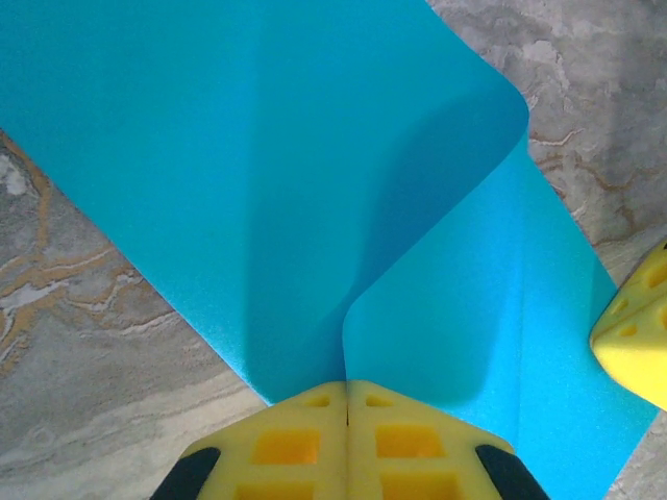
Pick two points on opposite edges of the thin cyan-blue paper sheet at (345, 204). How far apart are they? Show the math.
Actual span: about 9.9 cm
Opposite edges: (206, 339), (489, 67)
Span in pixels = sqrt((489 - 206)^2 + (339 - 67)^2) = 393 px
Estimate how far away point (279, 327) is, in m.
0.091
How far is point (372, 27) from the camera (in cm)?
10.0
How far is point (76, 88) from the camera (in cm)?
7.9
